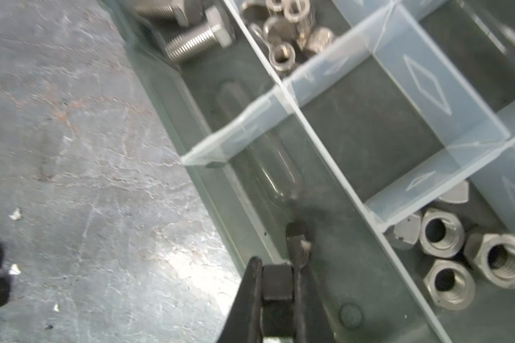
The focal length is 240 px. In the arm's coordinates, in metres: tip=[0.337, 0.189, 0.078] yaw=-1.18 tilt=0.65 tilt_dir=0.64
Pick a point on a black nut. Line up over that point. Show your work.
Black nut: pixel (275, 290)
Going straight down, the gripper lands at: (274, 275)
Gap right in the image: about 0.004 m
Gap up in the image: about 0.002 m
Image right, in the arm's axes = (cos(yaw), sin(yaw)) = (cos(-1.18), sin(-1.18)) = (0.381, -0.925)
Image up, in the arm's axes = (-sin(yaw), cos(yaw)) = (0.925, 0.381)
Move = gap right * image right + gap up * image up = 0.004 * (0.381, -0.925) + 0.002 * (0.925, 0.381) = (0.003, -0.003) m
New position = tip + move = (0.337, 0.189) + (0.003, -0.003) = (0.340, 0.186) m
Length of the move = sqrt(0.003^2 + (-0.003)^2) = 0.004 m
Lined up to begin with (within 0.02 m)? 0.004 < 0.02, so yes
